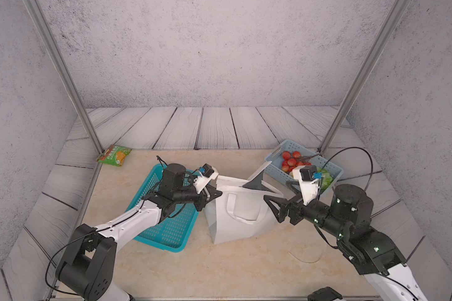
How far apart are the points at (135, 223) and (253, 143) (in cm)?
87.0
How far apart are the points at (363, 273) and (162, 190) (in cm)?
50.8
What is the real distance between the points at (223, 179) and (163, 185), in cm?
20.3
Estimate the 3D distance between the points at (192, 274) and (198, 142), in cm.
65.3
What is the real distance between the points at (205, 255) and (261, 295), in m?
0.231
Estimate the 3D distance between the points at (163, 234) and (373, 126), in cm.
93.1
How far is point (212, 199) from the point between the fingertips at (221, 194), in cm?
3.8
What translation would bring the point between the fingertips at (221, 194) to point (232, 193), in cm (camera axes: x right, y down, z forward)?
3.8, -0.4, 0.9
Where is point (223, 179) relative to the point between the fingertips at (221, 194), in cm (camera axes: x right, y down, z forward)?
0.2, -5.4, -3.8
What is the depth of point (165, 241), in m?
0.921
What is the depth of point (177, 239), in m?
0.922
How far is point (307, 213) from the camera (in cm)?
56.7
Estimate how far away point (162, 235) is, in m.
0.937
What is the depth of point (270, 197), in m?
0.617
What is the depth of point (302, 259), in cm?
86.9
